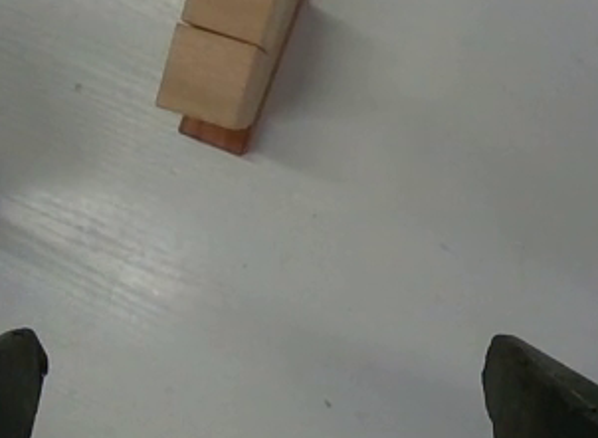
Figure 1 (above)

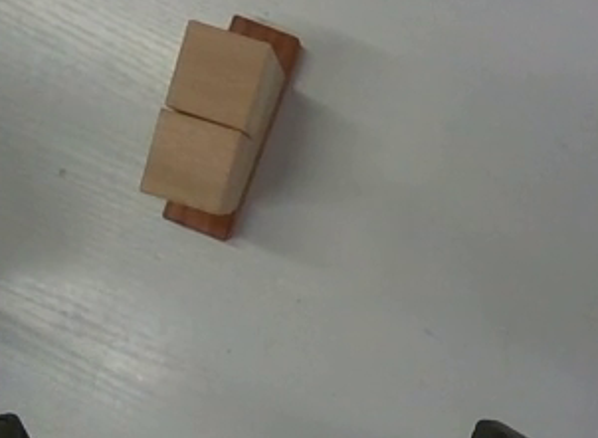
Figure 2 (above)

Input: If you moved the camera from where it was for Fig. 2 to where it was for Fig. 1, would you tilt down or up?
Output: down
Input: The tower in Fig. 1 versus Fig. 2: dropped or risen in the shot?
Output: risen
